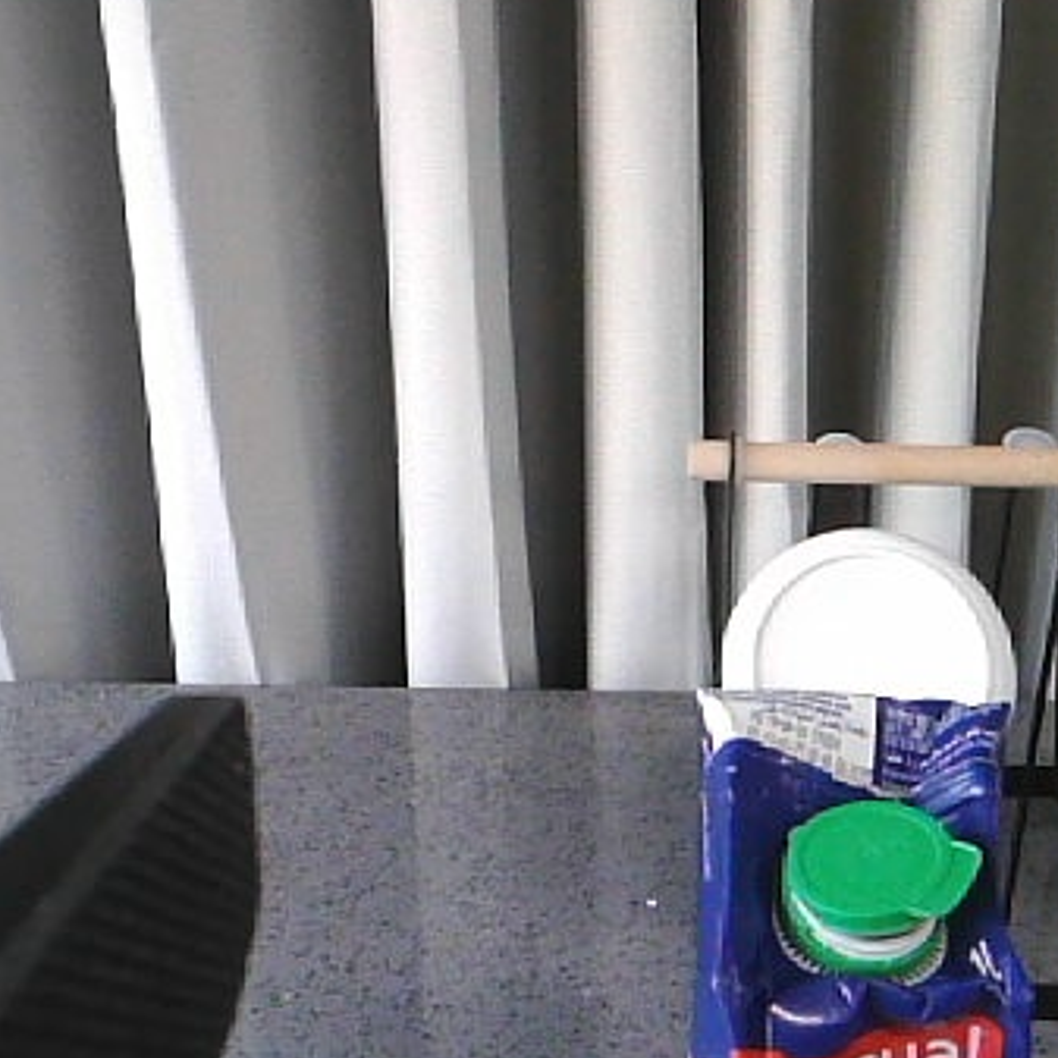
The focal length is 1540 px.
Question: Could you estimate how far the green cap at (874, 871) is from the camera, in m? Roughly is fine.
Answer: Somewhere near 0.28 m.

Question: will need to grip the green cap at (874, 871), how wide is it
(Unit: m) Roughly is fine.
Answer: About 0.03 m, judging by the image.

